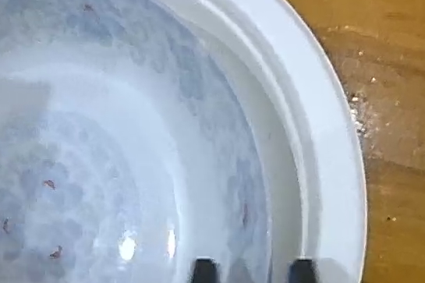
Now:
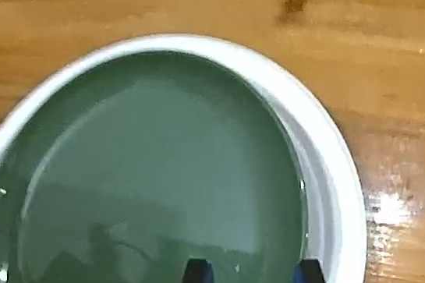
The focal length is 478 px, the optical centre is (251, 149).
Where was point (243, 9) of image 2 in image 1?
out of view
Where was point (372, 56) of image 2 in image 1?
out of view
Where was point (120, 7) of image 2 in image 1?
out of view
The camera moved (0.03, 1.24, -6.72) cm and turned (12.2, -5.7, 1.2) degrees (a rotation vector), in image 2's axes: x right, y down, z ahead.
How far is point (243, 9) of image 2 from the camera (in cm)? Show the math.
Same point in image 1: out of view, so can't triangulate
Estimated depth ≈ 28.5 cm
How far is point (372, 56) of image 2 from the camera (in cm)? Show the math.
Same point in image 1: out of view, so can't triangulate
Estimated depth ≈ 25.1 cm
